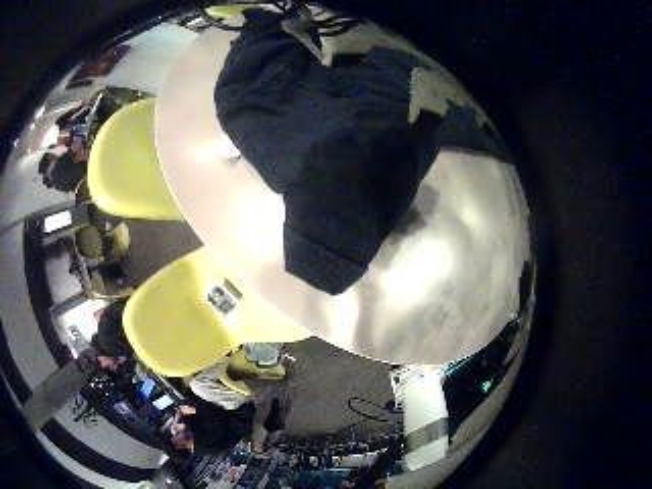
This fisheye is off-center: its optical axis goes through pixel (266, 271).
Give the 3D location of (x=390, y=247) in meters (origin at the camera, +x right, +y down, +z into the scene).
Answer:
(0.112, -0.021, 0.113)

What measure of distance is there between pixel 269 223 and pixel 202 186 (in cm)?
10.0

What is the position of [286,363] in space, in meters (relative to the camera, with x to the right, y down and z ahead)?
(0.195, 0.872, 1.294)

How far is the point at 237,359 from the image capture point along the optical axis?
1.22 m

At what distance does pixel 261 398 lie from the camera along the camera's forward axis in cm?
88.3

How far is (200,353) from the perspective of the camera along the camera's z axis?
22.83 inches

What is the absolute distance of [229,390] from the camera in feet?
3.04

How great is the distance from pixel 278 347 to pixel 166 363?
2.499 feet

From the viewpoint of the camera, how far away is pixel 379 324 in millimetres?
137

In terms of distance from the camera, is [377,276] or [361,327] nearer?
[377,276]

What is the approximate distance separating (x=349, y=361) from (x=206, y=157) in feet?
4.84

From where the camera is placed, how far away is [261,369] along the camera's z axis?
124.1 cm

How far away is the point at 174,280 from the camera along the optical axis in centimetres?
57.3

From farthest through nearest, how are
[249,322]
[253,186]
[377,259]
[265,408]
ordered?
[265,408], [249,322], [253,186], [377,259]

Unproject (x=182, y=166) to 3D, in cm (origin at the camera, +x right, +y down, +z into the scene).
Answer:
(-11.4, -14.4, 16.6)

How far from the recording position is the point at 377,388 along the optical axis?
991 millimetres

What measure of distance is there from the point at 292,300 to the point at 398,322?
124 mm

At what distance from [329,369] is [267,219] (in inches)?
57.74

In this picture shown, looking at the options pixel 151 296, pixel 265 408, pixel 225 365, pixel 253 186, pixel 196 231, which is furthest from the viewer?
pixel 225 365

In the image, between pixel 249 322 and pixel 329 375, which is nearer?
pixel 249 322

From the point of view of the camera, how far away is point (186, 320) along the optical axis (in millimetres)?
608

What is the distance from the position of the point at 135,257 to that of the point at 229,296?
2208mm

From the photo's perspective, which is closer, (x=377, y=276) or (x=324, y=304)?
(x=377, y=276)
